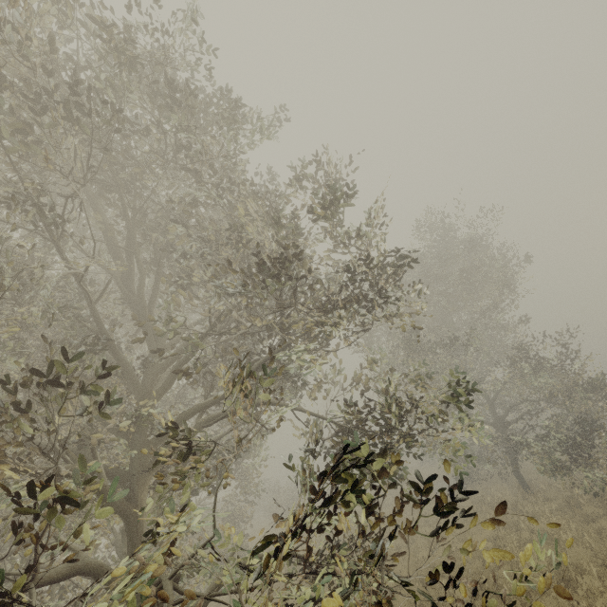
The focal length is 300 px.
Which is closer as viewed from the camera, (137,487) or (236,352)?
(236,352)

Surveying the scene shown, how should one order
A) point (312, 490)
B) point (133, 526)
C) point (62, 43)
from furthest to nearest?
point (62, 43) → point (133, 526) → point (312, 490)

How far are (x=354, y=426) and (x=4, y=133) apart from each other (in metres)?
8.61

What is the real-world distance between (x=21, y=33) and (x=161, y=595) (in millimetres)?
6680

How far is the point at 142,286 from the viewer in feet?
24.9

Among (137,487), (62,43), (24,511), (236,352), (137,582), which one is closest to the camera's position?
(137,582)

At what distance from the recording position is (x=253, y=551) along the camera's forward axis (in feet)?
8.09

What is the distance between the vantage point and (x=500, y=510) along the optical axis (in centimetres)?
291

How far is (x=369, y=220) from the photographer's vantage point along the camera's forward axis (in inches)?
257

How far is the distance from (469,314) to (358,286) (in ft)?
50.5

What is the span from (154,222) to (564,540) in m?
16.0

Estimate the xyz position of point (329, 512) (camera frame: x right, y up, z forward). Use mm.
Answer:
(301, -2410, 3498)

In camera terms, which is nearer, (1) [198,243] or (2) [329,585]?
(1) [198,243]

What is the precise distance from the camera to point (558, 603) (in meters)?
7.57

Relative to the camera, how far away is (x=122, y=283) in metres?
8.07

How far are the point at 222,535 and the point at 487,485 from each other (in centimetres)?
1602

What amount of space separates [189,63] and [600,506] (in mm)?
18797

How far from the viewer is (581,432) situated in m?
11.6

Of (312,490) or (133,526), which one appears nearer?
(312,490)

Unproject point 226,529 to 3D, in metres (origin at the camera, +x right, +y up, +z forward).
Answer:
(-0.82, -2.39, 3.21)

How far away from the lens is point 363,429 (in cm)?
753

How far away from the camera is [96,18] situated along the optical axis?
520 centimetres
